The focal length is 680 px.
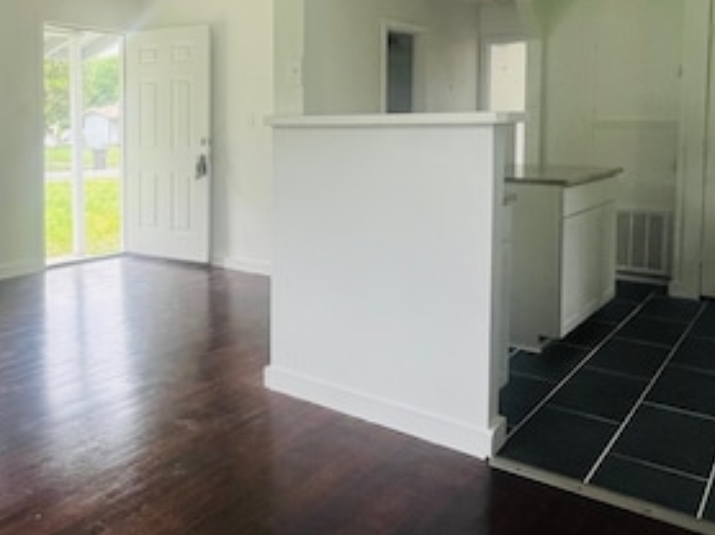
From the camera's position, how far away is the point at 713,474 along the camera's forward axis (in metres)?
2.84

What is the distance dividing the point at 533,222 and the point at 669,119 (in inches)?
88.0

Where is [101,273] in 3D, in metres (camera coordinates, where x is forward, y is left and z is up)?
(5.34, 2.13, -0.06)

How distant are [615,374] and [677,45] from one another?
113 inches

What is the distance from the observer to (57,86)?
19.4ft

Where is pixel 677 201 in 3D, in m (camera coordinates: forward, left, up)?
(5.31, -2.09, 0.51)

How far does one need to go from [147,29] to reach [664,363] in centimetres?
454

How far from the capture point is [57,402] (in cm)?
291

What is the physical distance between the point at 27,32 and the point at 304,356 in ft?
12.1

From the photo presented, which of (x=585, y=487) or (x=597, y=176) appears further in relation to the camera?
(x=597, y=176)

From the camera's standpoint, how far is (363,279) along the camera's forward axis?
2983 millimetres

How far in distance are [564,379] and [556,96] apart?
117 inches

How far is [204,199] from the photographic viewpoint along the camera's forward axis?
222 inches

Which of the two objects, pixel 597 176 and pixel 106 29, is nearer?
pixel 597 176

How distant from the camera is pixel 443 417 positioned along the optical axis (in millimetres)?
2879

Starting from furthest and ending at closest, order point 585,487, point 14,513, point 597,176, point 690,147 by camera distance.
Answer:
point 690,147, point 597,176, point 585,487, point 14,513

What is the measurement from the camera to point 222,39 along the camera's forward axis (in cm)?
542

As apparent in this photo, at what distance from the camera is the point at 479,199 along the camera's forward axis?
8.74 ft

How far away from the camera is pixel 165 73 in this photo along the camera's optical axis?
5567mm

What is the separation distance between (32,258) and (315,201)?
334 cm

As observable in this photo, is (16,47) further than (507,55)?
No

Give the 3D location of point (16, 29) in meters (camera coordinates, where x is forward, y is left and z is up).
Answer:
(4.75, 2.71, 1.90)

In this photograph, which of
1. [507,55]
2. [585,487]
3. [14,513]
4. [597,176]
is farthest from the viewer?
[507,55]
